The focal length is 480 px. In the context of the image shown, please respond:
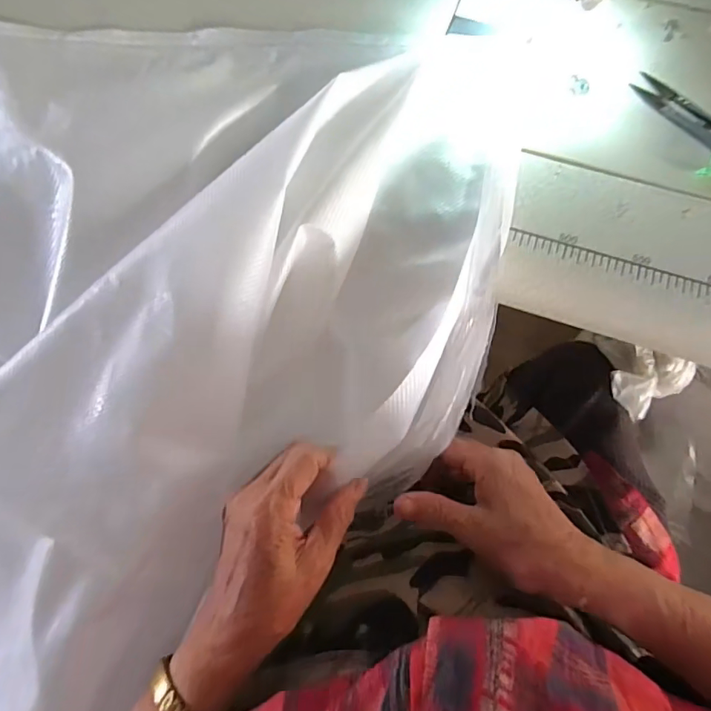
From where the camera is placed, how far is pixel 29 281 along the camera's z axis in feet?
1.271

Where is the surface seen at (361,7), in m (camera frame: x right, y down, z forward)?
(0.009, -0.501, 0.656)

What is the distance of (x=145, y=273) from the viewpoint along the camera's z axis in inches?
12.23

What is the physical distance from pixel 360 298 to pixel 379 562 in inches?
7.32

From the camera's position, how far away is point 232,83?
35.6cm

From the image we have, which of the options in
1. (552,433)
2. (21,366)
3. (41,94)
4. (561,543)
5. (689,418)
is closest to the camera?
(561,543)

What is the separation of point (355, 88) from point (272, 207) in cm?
10.5

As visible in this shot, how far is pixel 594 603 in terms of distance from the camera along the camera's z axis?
27.7cm

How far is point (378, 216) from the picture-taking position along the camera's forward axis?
33.4 cm

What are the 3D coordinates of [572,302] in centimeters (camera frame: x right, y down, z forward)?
(15.3, -3.8, 32.4)

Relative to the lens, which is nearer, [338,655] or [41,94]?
[338,655]

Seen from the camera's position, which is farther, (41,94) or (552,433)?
(552,433)

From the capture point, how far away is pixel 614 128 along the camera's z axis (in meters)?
0.335

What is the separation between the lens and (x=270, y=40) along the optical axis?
0.377 metres

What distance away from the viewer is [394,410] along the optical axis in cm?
28.8

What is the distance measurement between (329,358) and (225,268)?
0.317ft

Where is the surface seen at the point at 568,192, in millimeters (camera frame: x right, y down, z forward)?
(154, -118, 327)

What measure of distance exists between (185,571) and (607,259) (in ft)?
1.133

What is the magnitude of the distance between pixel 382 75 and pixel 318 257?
0.447 ft

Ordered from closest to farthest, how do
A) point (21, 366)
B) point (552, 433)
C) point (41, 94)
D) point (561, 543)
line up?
point (561, 543), point (21, 366), point (41, 94), point (552, 433)

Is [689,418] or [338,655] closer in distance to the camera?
[338,655]

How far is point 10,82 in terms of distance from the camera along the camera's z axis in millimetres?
370

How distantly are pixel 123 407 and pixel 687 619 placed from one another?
0.348 metres
